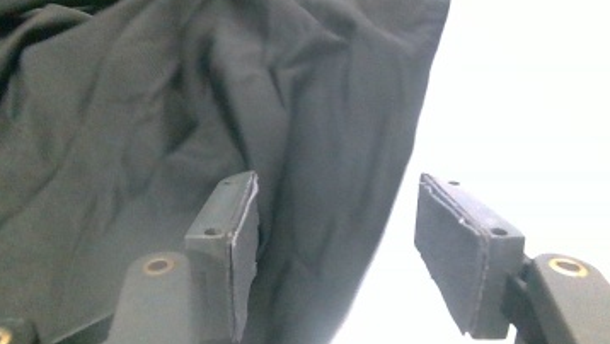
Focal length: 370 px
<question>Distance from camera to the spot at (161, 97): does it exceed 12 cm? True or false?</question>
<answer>True.</answer>
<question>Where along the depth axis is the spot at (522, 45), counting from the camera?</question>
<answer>17.4 cm.</answer>
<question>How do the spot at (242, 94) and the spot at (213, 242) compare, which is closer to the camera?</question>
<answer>The spot at (213, 242).</answer>
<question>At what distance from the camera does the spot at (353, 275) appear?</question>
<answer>11.0 cm.</answer>
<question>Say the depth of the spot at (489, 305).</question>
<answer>6.9 cm.</answer>
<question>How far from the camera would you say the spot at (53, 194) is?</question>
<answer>13.3 cm.</answer>
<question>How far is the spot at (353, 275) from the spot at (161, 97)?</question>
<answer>10.8 cm.</answer>
